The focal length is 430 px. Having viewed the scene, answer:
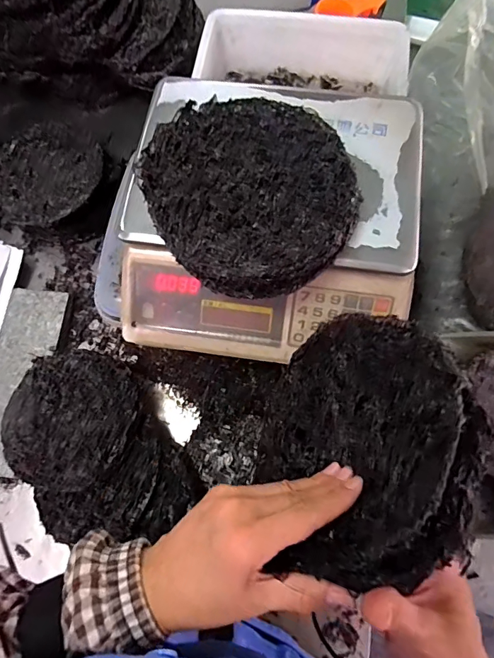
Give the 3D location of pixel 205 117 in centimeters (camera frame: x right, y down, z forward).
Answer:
(-4.3, -22.1, 44.5)

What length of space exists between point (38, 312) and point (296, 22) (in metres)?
0.703

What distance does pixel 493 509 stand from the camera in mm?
472

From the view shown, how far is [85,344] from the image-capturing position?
0.716 m

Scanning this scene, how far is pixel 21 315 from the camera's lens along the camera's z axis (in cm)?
69.7

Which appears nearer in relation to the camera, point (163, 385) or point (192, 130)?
point (192, 130)

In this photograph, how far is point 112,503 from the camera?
1.944ft

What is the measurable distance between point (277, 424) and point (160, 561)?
15.4 centimetres

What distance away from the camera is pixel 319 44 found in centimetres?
81.8

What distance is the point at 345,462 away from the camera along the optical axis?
313 millimetres

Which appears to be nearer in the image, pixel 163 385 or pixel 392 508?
pixel 392 508

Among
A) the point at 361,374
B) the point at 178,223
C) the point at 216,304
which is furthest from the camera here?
the point at 216,304

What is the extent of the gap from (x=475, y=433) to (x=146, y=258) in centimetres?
36.8

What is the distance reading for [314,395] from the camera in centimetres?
35.7

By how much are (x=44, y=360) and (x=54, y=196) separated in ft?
0.896

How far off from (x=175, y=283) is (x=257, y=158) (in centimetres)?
16.6

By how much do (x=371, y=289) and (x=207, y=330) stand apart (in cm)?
19.3

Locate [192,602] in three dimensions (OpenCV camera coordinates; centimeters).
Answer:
(-3.1, 15.8, 24.6)

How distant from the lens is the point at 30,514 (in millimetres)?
640

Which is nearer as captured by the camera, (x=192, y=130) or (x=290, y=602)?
(x=290, y=602)

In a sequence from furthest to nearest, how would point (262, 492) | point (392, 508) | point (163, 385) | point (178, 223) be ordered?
point (163, 385) > point (178, 223) > point (262, 492) > point (392, 508)

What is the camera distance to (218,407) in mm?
661

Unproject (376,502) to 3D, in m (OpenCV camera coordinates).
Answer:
(0.079, 0.106, 0.259)
